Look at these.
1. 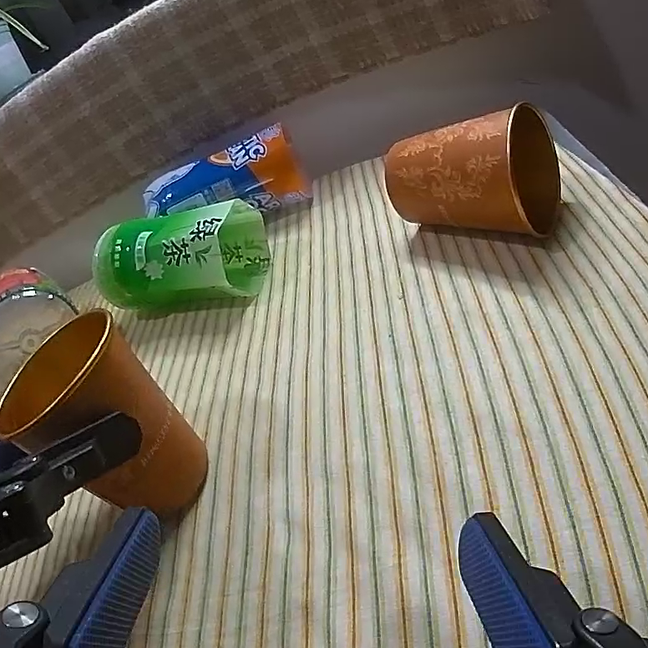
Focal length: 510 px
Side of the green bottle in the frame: left.
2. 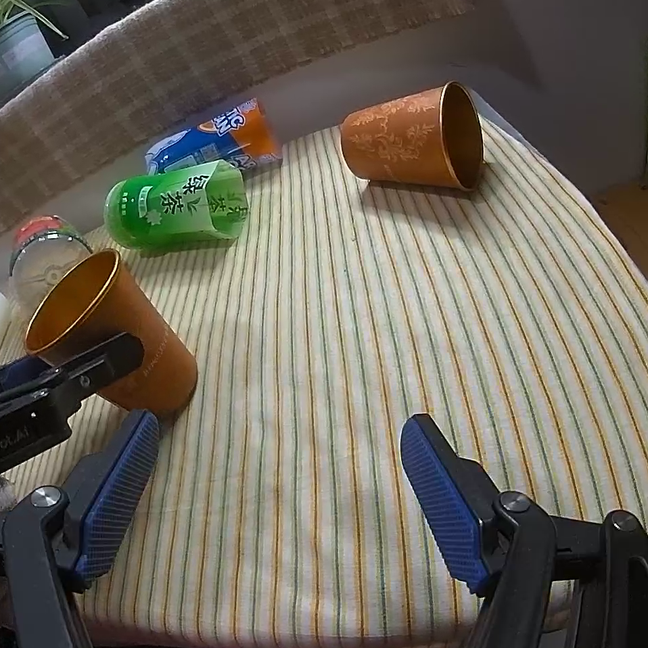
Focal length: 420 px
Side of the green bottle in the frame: left.
